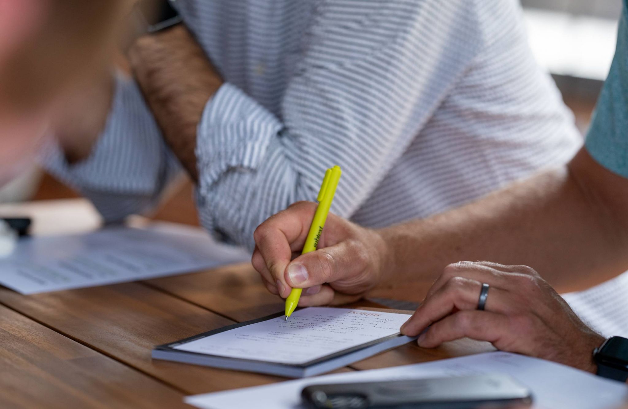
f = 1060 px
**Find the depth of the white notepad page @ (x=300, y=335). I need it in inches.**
Approximately 31.4 inches.

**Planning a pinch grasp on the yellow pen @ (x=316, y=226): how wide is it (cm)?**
Looks like 1.1 centimetres.

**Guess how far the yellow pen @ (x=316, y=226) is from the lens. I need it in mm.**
875 millimetres or so.

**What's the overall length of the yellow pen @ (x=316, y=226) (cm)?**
Looks like 13.4 centimetres.

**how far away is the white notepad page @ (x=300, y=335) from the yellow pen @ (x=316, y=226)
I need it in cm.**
11.2 centimetres or so.

